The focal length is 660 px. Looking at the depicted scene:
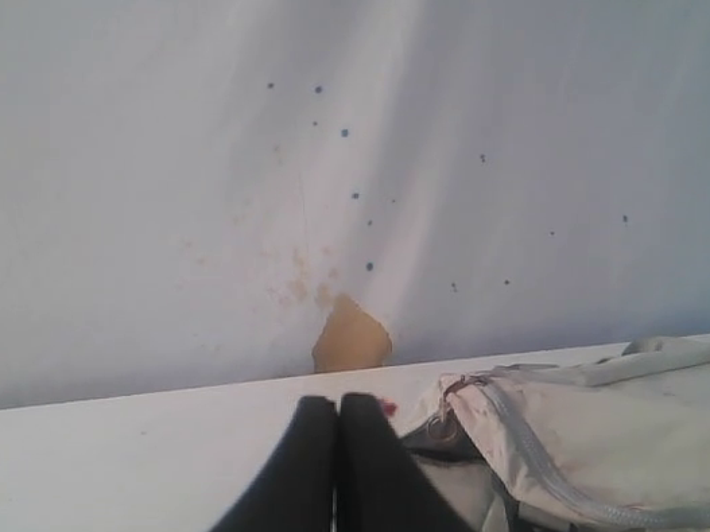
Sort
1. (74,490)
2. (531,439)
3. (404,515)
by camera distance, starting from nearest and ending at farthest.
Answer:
(404,515)
(531,439)
(74,490)

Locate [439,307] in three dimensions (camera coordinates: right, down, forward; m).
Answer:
(0.121, 0.059, 0.951)

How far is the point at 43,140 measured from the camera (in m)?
0.83

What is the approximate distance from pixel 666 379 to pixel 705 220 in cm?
36.5

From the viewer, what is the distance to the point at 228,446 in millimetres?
799

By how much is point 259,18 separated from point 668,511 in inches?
25.80

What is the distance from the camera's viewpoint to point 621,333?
0.98 m

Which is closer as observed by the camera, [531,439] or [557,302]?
[531,439]

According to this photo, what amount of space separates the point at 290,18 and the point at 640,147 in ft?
1.56

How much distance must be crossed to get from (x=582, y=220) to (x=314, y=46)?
424 millimetres

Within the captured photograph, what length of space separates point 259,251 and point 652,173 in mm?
531

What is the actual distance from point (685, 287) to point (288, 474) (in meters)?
0.99

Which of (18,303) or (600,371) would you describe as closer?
(600,371)

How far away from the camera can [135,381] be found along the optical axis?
97.0 cm

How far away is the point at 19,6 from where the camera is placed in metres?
0.77

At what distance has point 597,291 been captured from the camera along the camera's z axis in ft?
3.13

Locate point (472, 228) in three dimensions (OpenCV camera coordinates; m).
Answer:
(0.159, -0.051, 0.908)

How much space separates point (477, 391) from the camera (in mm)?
596

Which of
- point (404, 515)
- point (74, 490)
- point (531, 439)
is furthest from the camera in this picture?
point (74, 490)

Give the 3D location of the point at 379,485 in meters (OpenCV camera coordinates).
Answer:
(0.003, 0.028, 0.085)

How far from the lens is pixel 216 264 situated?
90.7cm

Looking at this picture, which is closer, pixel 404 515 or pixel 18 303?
pixel 404 515

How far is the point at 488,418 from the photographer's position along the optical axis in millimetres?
579
